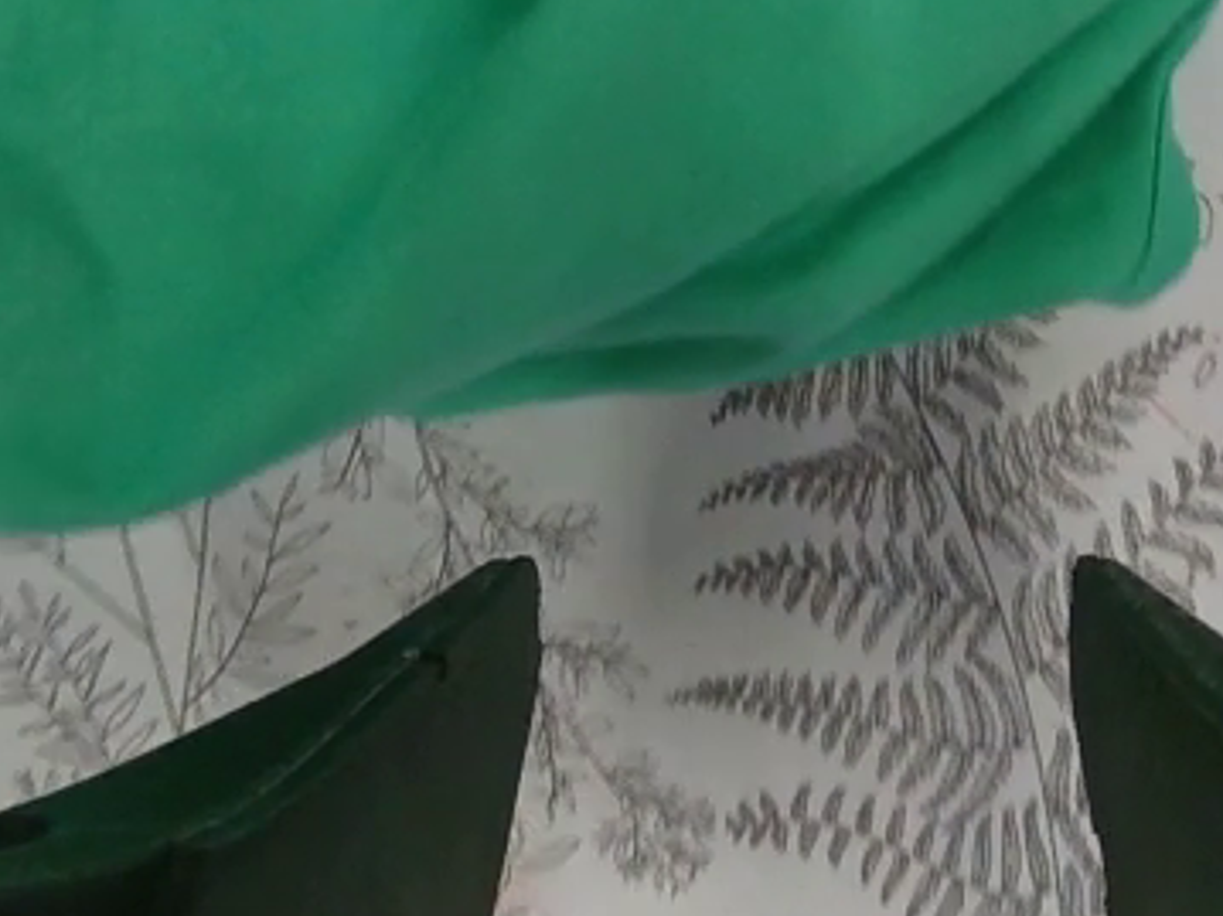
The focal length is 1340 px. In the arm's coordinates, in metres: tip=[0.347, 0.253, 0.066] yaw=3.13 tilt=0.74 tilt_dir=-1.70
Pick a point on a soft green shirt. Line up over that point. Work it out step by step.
Soft green shirt: at (291, 11)
Where the gripper would land: (768, 501)
Gap right in the image: about -0.053 m
Gap up in the image: about 0.061 m
Image right, in the arm's axes = (cos(yaw), sin(yaw)) = (cos(3.13), sin(3.13)) = (-1.000, 0.012)
Image up, in the arm's axes = (-sin(yaw), cos(yaw)) = (-0.012, -1.000)
Move = gap right * image right + gap up * image up = -0.053 * (-1.000, 0.012) + 0.061 * (-0.012, -1.000) = (0.052, -0.062) m
Target = tip + move = (0.347, 0.253) + (0.052, -0.062) = (0.399, 0.191) m
Distance to move = sqrt(0.052^2 + (-0.062)^2) = 0.081 m
Lined up before moving (within 0.02 m)? 0.081 >= 0.02, so no
